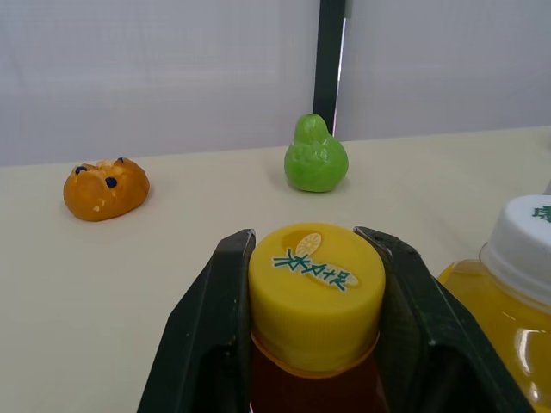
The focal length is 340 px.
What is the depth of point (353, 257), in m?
0.08
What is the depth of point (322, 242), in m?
0.08
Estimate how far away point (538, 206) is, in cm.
8.5
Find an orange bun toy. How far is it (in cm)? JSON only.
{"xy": [106, 188], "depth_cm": 34.0}
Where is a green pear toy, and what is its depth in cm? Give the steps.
Location: (316, 157)
Opposite edges: (306, 191), (327, 130)
Span in pixels = √((327 - 306)² + (191 - 130)²) = 65 px
Actual span ≈ 7.2 cm
Depth = focal length · actual span / span in pixels = 340 · 7.2 / 65 = 37.7 cm
